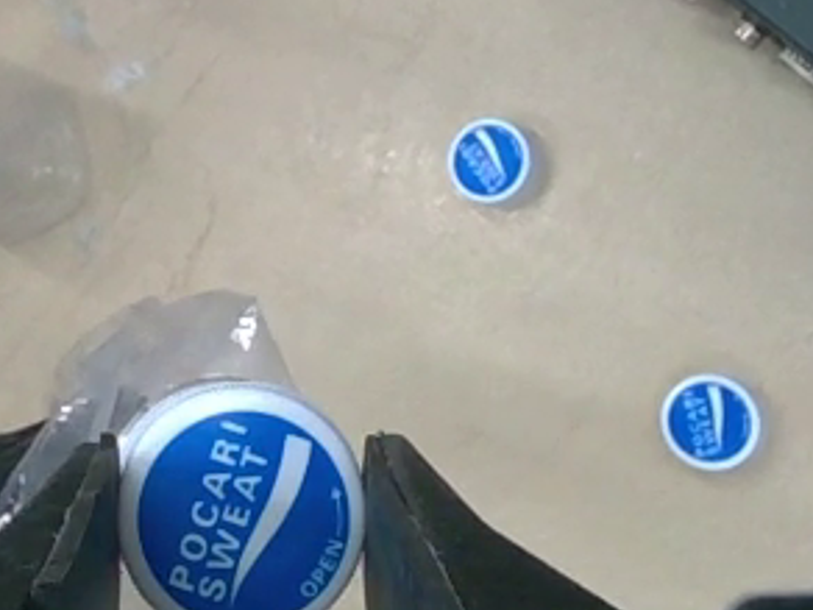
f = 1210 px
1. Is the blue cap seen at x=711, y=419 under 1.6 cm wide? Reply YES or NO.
NO.
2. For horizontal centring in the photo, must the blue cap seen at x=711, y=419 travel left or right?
Left.
